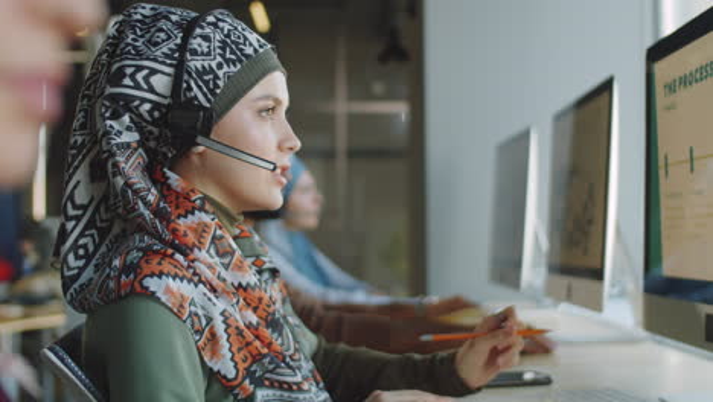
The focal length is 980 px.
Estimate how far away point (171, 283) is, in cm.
117.0
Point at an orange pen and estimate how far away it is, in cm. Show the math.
Pixel: (476, 335)
Opposite edges: (419, 338), (549, 331)
Size in the image = √((549 - 419)² + (338 - 331)²) = 130 px
Real size ≈ 19.4 cm
Depth = focal length · real size / size in the image = 980 · 19.4 / 130 = 146.2 cm
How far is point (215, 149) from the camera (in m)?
1.269
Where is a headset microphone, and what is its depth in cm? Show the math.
Pixel: (200, 116)
Opposite edges: (179, 49), (271, 171)
Size in the image = √((271 - 179)² + (171 - 49)²) = 153 px
Real size ≈ 19.6 cm
Depth = focal length · real size / size in the image = 980 · 19.6 / 153 = 125.5 cm
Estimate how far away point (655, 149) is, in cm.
154.7
